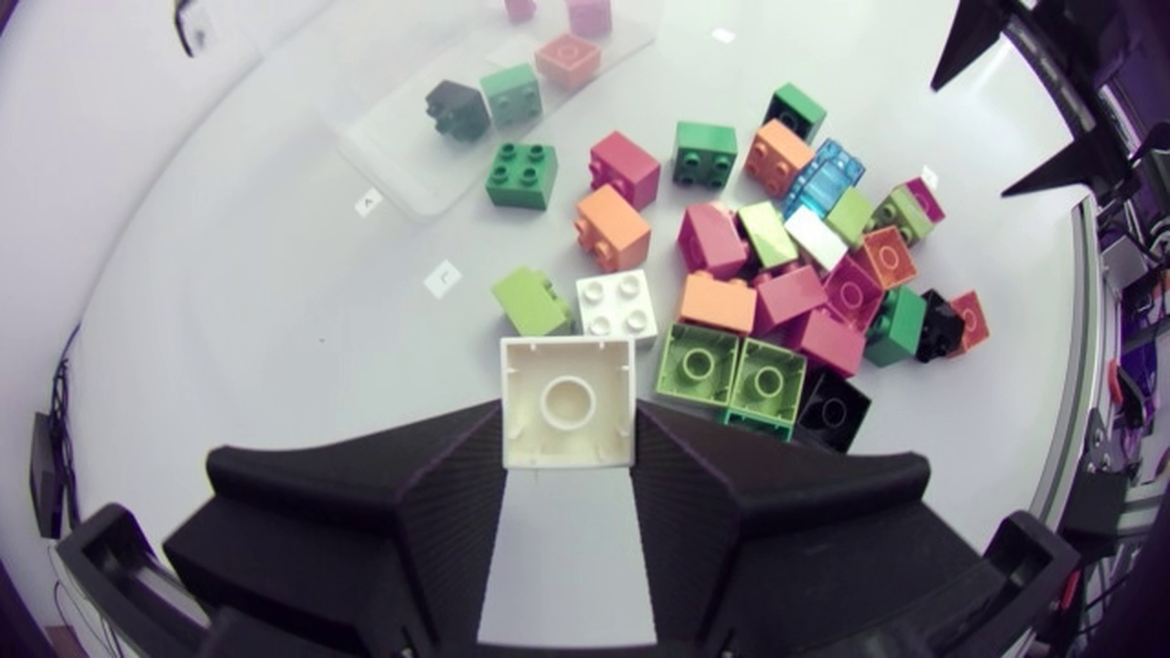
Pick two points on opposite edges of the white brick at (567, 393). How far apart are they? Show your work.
Real size ~ 3.3 cm
Edges: (567, 337), (569, 466)
Size in the image = sqrt((569 - 567)**2 + (466 - 337)**2) = 129 px
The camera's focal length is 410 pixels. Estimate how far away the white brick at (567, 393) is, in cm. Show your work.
Distance = focal length * real size / size in the image = 410 * 3.3 / 129 = 10.5 cm
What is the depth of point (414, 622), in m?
0.04
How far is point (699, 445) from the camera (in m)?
0.06
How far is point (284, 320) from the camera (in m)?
0.22
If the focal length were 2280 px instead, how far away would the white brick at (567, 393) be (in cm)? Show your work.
Distance = focal length * real size / size in the image = 2280 * 3.3 / 129 = 58.3 cm
